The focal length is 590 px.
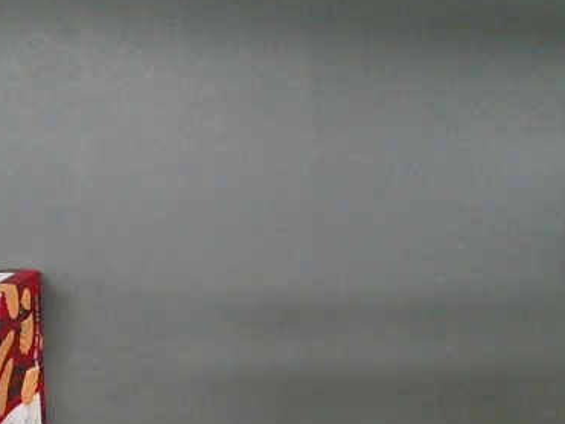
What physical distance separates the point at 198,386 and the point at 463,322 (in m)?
0.259

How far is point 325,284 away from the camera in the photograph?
558 mm

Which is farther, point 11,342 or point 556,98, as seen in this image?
point 556,98

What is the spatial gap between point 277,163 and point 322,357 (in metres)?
0.187

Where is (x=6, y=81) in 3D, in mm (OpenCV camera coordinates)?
(-244, -116, 511)

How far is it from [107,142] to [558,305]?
1.476 ft

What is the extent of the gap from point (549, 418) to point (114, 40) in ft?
1.781

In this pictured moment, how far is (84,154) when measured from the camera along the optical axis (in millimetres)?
523

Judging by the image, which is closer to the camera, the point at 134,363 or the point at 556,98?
the point at 134,363

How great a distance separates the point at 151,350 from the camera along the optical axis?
1.766 ft

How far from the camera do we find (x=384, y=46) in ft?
1.828

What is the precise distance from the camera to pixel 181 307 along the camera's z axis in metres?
0.541

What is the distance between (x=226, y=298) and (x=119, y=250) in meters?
0.108

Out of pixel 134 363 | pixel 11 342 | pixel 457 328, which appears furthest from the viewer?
pixel 457 328

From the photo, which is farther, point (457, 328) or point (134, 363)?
point (457, 328)

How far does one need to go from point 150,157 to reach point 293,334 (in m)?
0.211

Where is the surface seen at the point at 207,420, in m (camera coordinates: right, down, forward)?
(-0.071, 0.200, 0.547)

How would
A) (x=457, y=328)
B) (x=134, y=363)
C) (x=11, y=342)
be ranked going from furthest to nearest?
(x=457, y=328)
(x=134, y=363)
(x=11, y=342)

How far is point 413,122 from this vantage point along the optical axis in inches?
22.20

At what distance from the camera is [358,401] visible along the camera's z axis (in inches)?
22.30

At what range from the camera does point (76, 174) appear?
0.522 meters

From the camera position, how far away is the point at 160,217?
1.755 ft

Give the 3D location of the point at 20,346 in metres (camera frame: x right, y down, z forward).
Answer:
(-0.225, 0.115, 0.475)
